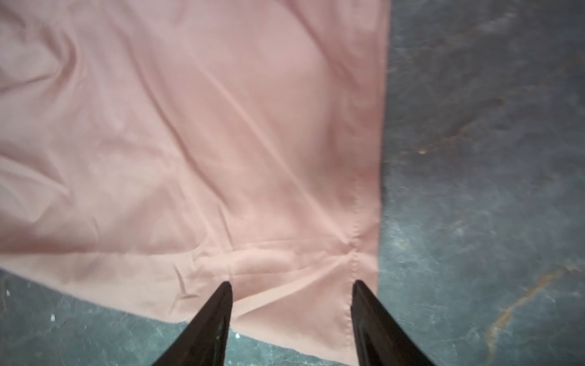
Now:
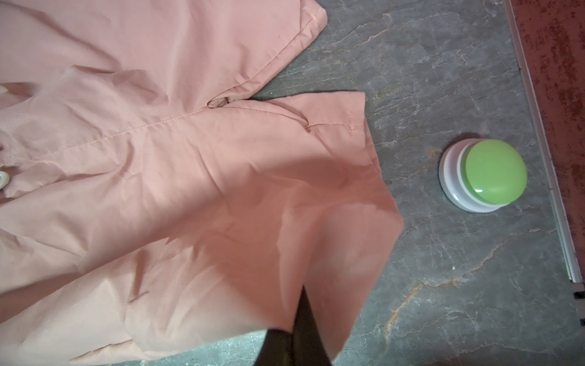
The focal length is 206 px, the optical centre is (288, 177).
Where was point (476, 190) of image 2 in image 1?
out of view
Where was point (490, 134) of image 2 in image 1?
out of view
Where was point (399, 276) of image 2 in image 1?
[515, 260]
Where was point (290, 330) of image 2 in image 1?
on the gripper
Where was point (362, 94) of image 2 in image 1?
out of view
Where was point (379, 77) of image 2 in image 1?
out of view
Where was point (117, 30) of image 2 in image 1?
out of view
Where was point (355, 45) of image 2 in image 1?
out of view
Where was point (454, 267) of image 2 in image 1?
out of view
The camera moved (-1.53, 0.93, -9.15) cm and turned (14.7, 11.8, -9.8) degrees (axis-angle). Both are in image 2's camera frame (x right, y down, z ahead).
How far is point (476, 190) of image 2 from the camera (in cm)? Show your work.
In image 1: out of view, so can't triangulate
Depth: about 23.1 cm
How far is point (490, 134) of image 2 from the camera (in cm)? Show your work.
In image 1: out of view, so can't triangulate
Depth: about 27.6 cm
